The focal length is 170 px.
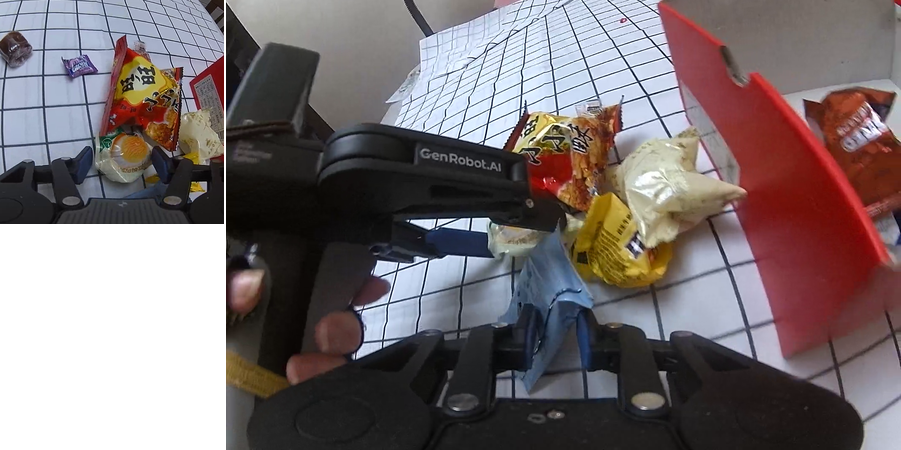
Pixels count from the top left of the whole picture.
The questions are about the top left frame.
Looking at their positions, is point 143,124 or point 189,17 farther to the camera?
point 189,17

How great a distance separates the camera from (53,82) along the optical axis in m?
0.187

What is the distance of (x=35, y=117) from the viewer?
168 millimetres

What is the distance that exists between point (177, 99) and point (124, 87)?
0.055 m

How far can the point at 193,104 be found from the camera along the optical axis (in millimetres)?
241

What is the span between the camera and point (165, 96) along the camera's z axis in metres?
0.154

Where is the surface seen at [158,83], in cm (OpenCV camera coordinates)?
(4.2, -2.6, 15.1)

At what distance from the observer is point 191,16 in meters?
0.348

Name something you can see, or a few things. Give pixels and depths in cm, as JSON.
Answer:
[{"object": "egg-yolk pastry packet", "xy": [124, 156], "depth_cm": 13.5}]

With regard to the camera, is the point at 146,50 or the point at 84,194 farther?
the point at 146,50

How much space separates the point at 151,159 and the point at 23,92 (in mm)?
148

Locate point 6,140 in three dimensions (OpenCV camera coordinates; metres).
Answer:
(-0.108, 0.029, 0.150)

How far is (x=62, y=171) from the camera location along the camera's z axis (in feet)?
0.279

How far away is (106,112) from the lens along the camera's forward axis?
0.501ft

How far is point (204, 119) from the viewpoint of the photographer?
0.181 metres

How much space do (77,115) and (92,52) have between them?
3.59 inches

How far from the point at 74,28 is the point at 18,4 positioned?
0.374ft

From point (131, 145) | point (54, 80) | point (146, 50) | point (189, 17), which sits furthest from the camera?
point (189, 17)
